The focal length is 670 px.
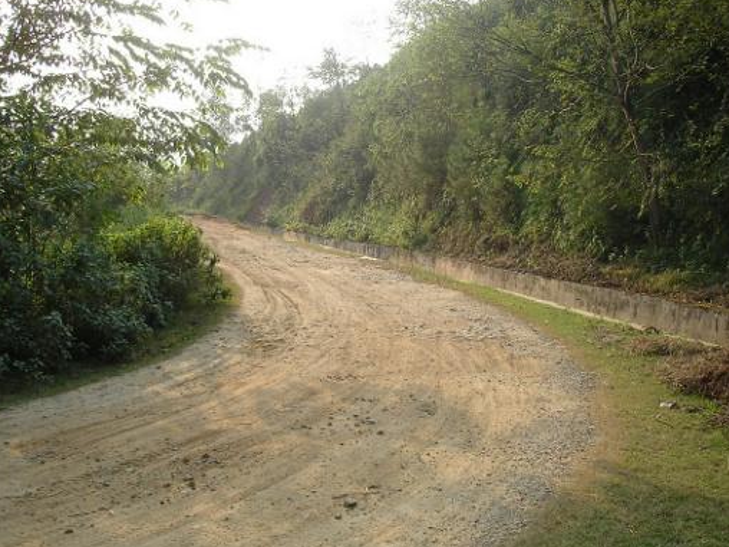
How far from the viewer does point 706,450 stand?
6.24m

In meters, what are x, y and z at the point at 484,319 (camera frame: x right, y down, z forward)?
(2.17, 0.83, 12.19)

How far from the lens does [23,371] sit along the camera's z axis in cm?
771

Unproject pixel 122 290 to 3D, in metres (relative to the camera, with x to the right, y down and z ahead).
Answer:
(-3.50, 0.25, 9.75)

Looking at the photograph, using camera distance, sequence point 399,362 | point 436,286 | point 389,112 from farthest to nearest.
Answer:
point 389,112 > point 436,286 > point 399,362

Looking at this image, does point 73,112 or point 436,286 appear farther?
point 436,286

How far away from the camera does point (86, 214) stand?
29.7 feet

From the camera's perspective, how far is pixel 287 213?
3397 centimetres

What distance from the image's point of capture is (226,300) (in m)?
13.3

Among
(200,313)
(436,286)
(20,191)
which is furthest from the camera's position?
(436,286)

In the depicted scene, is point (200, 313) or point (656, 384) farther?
point (200, 313)

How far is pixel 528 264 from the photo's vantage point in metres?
15.4

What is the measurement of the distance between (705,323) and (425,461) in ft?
20.4

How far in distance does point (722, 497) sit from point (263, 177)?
122 feet

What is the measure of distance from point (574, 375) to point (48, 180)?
6.97 meters

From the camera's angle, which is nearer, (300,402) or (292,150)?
(300,402)

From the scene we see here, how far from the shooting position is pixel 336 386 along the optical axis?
8.02 metres

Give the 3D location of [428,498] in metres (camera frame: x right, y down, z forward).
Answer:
(0.48, 1.69, 5.14)

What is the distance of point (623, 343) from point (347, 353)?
4.24 metres

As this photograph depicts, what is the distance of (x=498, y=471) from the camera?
5.72m

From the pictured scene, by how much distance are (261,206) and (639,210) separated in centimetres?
2806

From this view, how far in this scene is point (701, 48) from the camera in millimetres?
12129

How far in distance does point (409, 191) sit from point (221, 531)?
19.7 metres
